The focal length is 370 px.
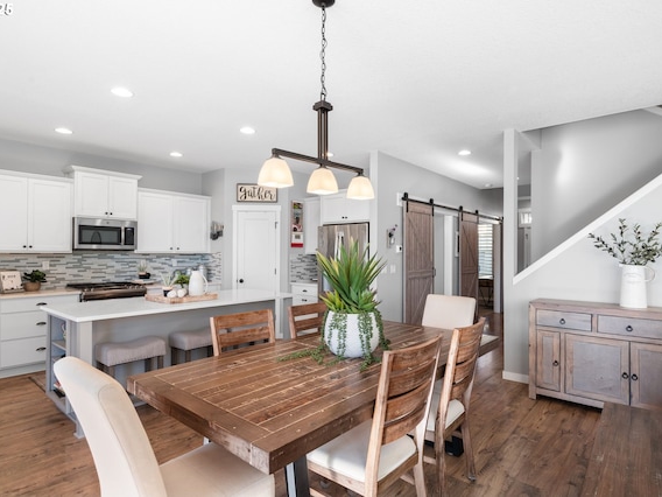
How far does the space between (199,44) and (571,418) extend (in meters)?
3.89

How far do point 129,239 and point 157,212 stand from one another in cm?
58

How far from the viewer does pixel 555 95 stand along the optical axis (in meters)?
3.06

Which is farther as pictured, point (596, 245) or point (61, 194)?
point (61, 194)

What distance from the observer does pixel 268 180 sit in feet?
6.94

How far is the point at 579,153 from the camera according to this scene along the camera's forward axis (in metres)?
4.28

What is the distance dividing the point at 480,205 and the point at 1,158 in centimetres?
780

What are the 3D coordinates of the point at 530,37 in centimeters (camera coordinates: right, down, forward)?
(120, -126, 223)

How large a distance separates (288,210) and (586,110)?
391 centimetres

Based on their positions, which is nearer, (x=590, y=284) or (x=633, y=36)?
(x=633, y=36)

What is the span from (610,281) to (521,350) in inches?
41.3

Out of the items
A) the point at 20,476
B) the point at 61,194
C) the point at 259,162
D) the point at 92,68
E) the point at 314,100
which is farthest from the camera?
the point at 259,162

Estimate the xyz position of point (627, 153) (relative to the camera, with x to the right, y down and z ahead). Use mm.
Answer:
(3196, -1023, 4008)

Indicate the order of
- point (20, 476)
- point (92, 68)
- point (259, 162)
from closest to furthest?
point (20, 476) < point (92, 68) < point (259, 162)

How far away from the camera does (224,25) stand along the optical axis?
213cm

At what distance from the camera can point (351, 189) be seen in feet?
8.45

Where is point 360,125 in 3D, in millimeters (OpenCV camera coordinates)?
(306, -1265, 3844)

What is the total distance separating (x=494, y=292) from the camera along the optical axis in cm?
830

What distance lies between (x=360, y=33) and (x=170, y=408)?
2.17m

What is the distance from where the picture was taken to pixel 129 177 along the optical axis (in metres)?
4.93

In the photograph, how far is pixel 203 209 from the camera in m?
5.85

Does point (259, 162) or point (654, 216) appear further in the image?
point (259, 162)

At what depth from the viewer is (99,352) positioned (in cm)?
287
